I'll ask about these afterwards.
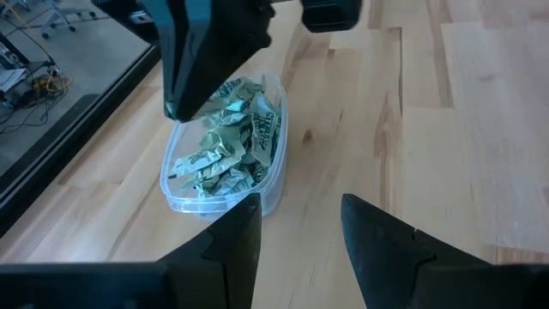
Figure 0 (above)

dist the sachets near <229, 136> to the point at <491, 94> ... 0.24 meters
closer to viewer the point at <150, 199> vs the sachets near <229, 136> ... the sachets near <229, 136>
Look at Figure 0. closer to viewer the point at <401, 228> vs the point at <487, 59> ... the point at <401, 228>
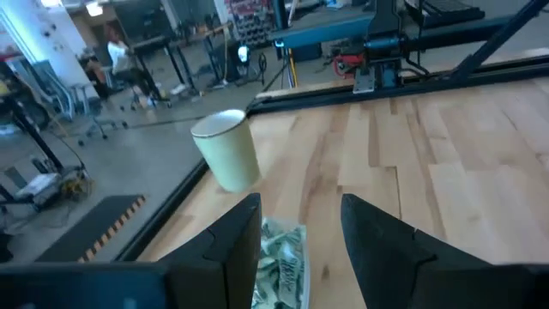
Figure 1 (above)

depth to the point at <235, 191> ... 0.48 meters
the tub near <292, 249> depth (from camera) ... 0.28 meters
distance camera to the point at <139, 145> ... 3.32 meters
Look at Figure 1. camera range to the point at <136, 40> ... 4.07 meters
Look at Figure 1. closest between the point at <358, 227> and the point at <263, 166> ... the point at <358, 227>
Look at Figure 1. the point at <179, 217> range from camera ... 0.46 meters
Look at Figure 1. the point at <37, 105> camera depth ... 2.99 meters
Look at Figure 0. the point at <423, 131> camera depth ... 0.24 meters
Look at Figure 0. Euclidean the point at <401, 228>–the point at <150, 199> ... 0.24 meters
